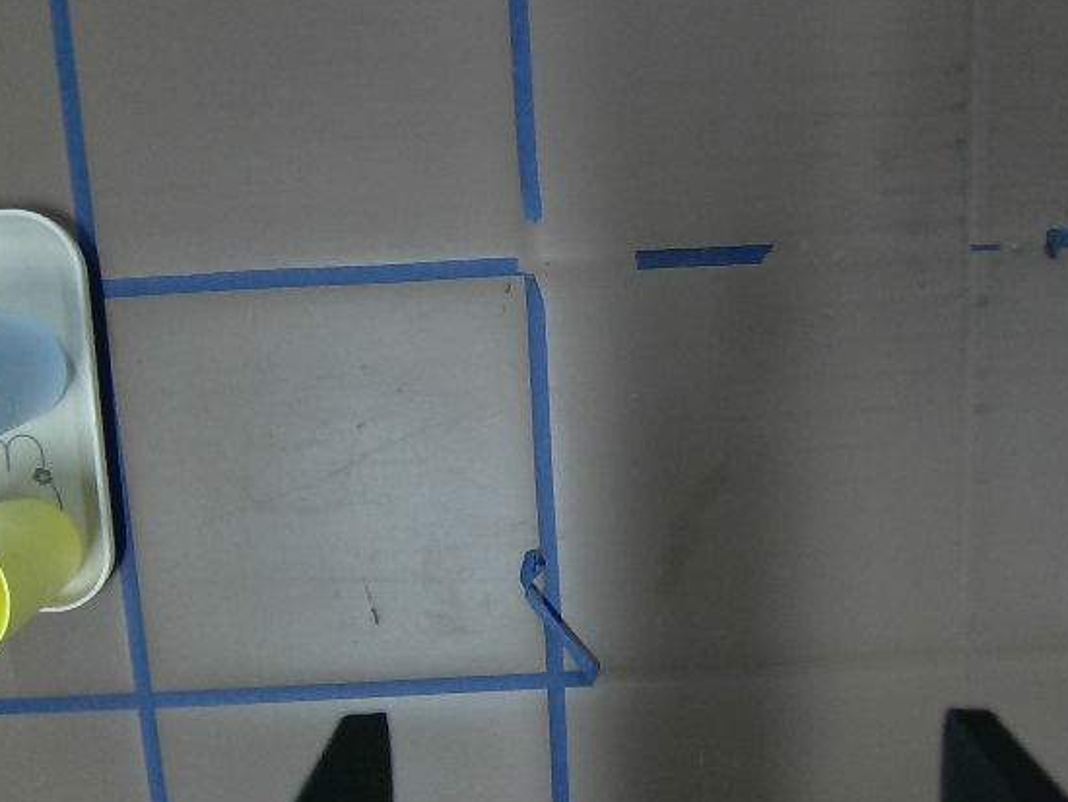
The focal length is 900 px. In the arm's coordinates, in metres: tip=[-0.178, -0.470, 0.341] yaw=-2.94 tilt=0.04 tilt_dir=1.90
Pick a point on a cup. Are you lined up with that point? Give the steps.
Cup: pixel (20, 356)
Where the gripper would land: (620, 412)
Gap right in the image: about -0.300 m
Gap up in the image: about 0.038 m
Image right, in the arm's axes = (cos(yaw), sin(yaw)) = (cos(-2.94), sin(-2.94)) = (-0.980, -0.200)
Image up, in the arm's axes = (-sin(yaw), cos(yaw)) = (0.200, -0.980)
Move = gap right * image right + gap up * image up = -0.300 * (-0.980, -0.200) + 0.038 * (0.200, -0.980) = (0.302, 0.023) m
New position = tip + move = (-0.178, -0.470) + (0.302, 0.023) = (0.124, -0.447) m
Distance to move = sqrt(0.302^2 + 0.023^2) = 0.303 m
Lined up (within 0.02 m)? 0.303 >= 0.02, so no
